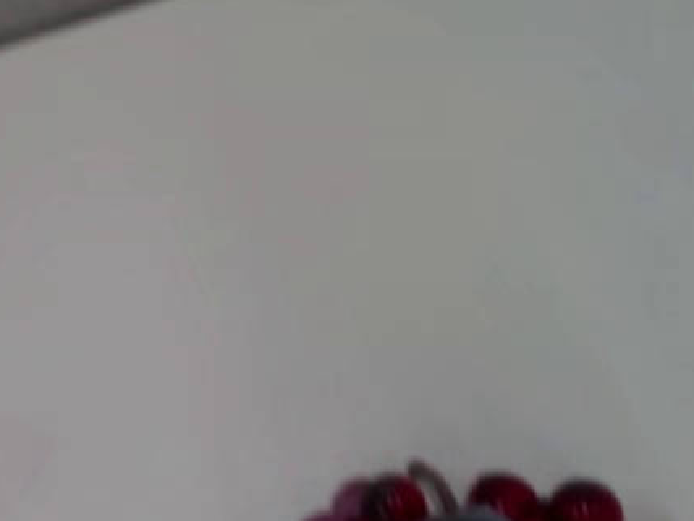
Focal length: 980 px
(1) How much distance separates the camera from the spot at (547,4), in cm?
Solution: It's about 38.6 cm away.
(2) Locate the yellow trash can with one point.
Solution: I'd need a view that shows the yellow trash can, and this one doesn't.
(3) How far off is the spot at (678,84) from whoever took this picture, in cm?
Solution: Estimated at 35.3 cm.
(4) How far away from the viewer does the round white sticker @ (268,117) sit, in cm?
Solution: This image doesn't seem to have a round white sticker in it.
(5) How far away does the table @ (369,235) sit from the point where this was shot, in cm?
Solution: Somewhere near 33.5 cm.
